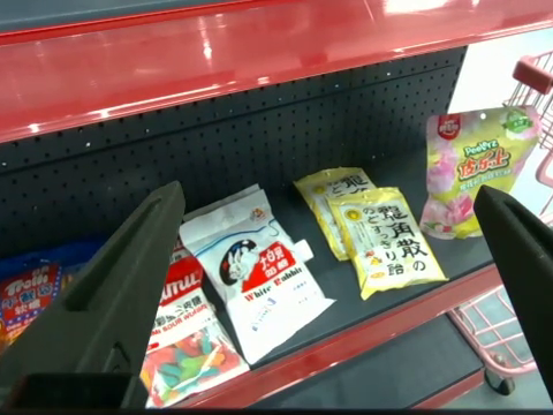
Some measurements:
* **nearer to lens (the surface at x=72, y=72 / the surface at x=212, y=274):** The surface at x=72, y=72.
* **the surface at x=436, y=198 z distance from camera:** 21.8 in.
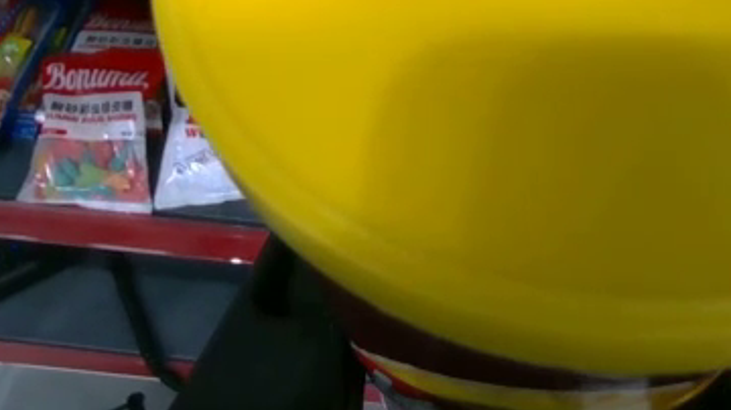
* **nearer to lens (the surface at x=124, y=337 / the surface at x=1, y=31):** The surface at x=1, y=31.
* **the surface at x=106, y=396 z distance from camera:** 42.1 in.
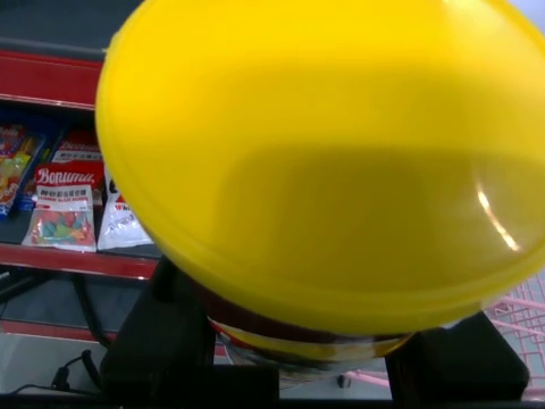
* **nearer to lens (the surface at x=100, y=42 / the surface at x=8, y=148):** The surface at x=100, y=42.
* **the surface at x=48, y=197 z distance from camera:** 25.6 in.
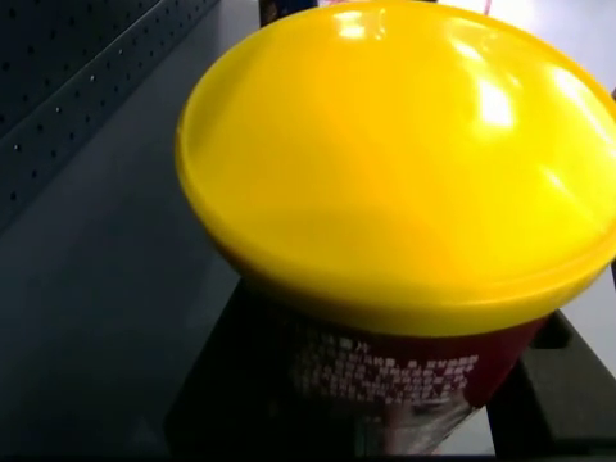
* **nearer to lens (the surface at x=113, y=145 / the surface at x=116, y=302):** The surface at x=116, y=302.
* **the surface at x=184, y=85 z distance from camera:** 18.0 in.
